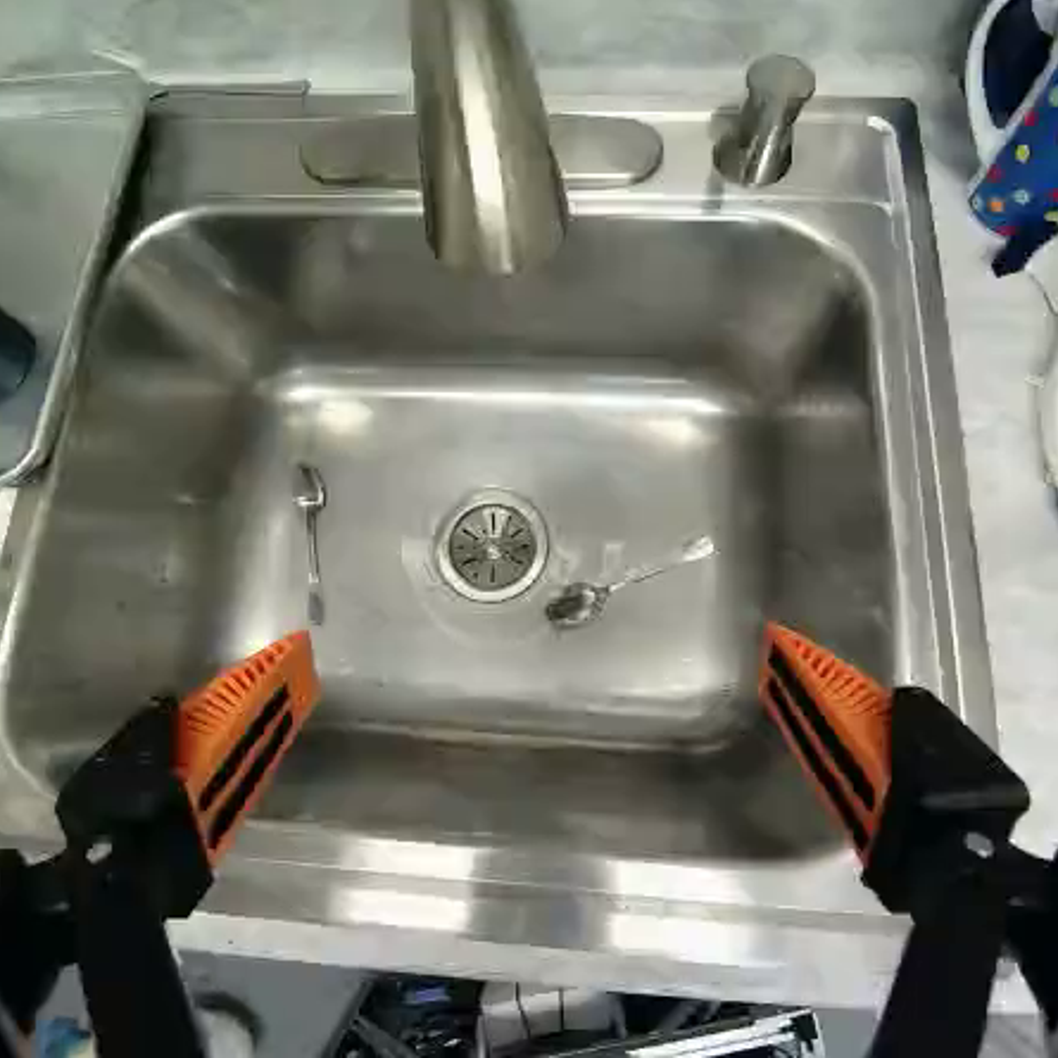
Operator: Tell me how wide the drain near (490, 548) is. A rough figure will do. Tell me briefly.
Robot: 11 cm
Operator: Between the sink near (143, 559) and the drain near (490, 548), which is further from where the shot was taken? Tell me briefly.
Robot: That would be the drain.
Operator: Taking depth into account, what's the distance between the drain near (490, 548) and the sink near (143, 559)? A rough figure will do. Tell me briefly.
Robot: My estimate is 29 cm.
